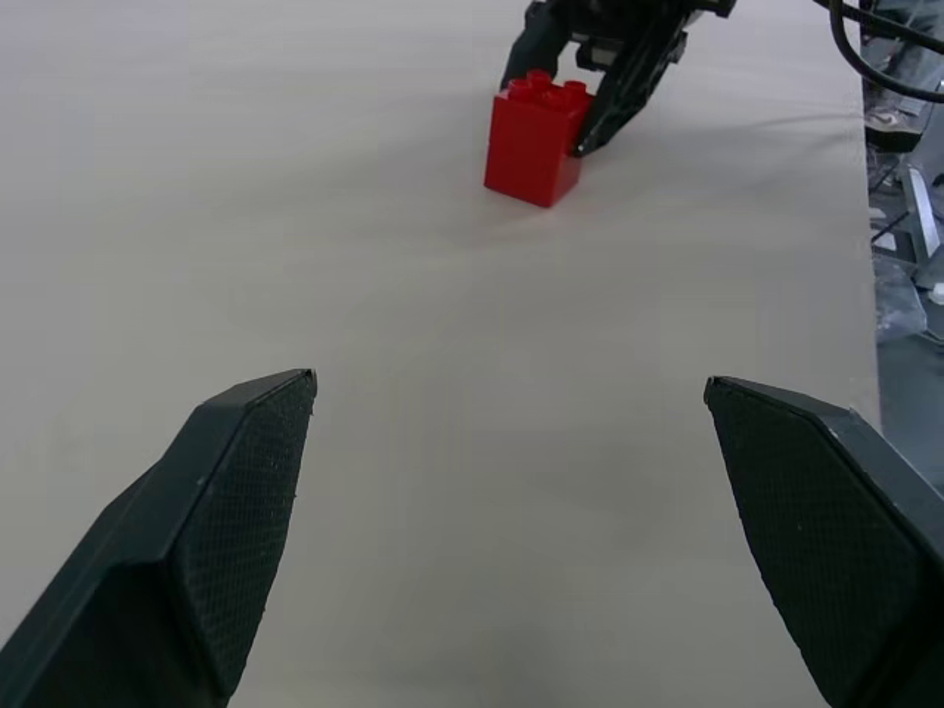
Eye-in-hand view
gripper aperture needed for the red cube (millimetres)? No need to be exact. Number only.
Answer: 37
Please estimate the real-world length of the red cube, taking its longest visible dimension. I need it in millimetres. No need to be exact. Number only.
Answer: 53
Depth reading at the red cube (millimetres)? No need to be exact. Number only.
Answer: 241
